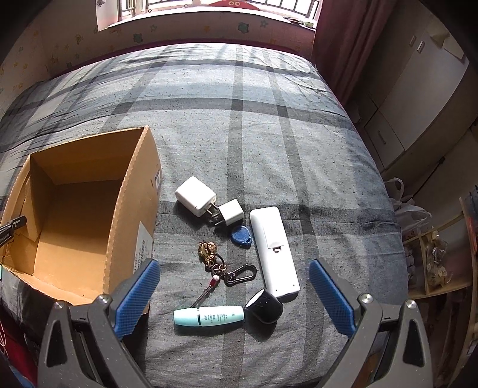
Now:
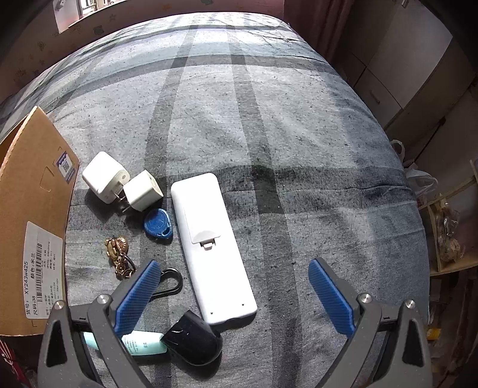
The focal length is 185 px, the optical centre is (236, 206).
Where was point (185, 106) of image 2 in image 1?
[251, 152]
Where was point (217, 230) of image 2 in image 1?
[282, 242]
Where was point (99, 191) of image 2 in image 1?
[197, 208]
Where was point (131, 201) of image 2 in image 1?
[226, 219]
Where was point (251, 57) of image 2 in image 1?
[292, 109]
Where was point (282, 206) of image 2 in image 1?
[314, 231]
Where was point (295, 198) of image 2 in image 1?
[321, 226]
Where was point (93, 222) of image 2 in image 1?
[185, 229]
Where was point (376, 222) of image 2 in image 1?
[368, 244]
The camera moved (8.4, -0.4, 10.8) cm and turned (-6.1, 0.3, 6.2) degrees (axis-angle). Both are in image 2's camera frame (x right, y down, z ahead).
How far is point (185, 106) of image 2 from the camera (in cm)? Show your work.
Match in image 1: (251, 152)
Lens distortion: too large to triangulate
Depth by eye: about 22.0 cm
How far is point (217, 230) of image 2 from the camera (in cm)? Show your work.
Match in image 1: (282, 242)
Lens distortion: small
Without the rotation = (282, 242) rotated by (6.1, -0.3, -6.2) degrees = (283, 217)
Disparity in x = 283 - 217 = 66 px
Pixels from centre = 283 - 236 = 47 px
Depth = (focal length * move right - pixels from centre * move ahead) / disparity = (185 * 8.4 - 47 * 10.8) / 66 = (1554 - 507.6) / 66 = 1046.4 / 66 = 15.9 cm
